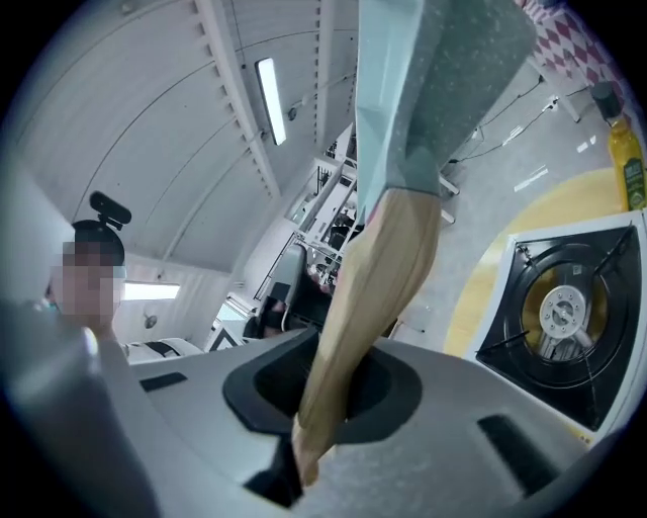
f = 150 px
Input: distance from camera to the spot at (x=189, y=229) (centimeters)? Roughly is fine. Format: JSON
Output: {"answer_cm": 168}
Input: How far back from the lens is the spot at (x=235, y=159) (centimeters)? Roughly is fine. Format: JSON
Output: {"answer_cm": 179}
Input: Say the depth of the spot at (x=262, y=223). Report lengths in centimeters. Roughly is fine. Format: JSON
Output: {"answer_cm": 346}
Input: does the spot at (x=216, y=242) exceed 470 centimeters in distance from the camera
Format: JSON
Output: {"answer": false}
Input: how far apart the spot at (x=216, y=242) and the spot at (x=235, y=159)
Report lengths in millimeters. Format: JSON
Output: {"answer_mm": 1435}
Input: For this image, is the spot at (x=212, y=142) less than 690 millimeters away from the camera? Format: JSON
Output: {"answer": false}
